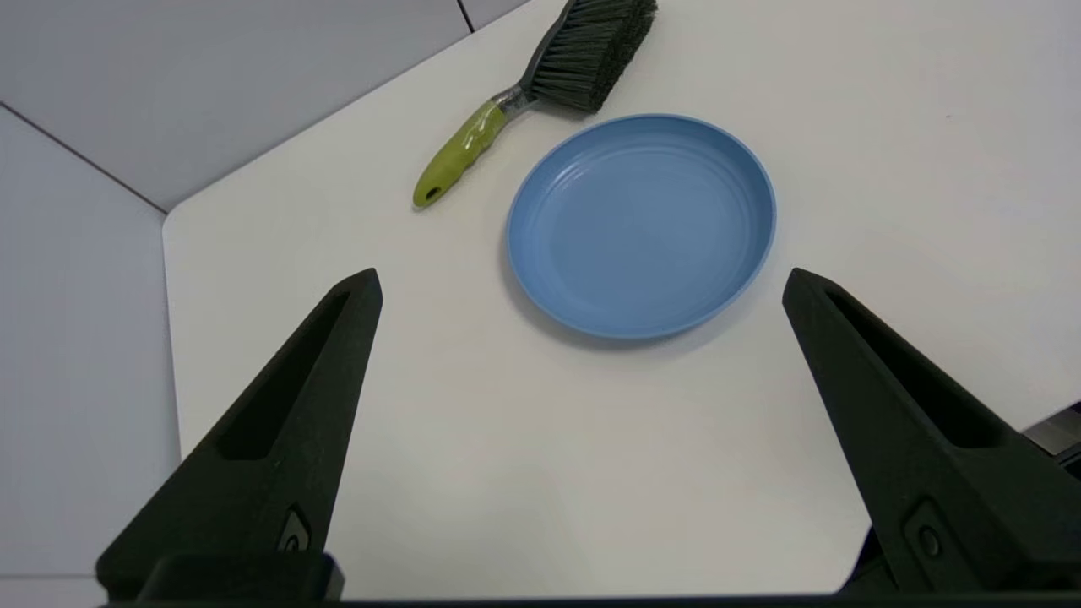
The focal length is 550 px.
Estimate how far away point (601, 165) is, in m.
0.45
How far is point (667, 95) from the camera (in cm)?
48.2
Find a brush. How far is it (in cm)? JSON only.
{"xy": [591, 43], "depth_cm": 47.9}
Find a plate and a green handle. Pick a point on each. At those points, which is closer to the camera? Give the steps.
Plate: at (643, 218), depth ≈ 42.4 cm
Green handle: at (482, 127), depth ≈ 49.0 cm
Depths: 42.4 < 49.0
Closer: plate
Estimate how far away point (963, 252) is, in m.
0.35
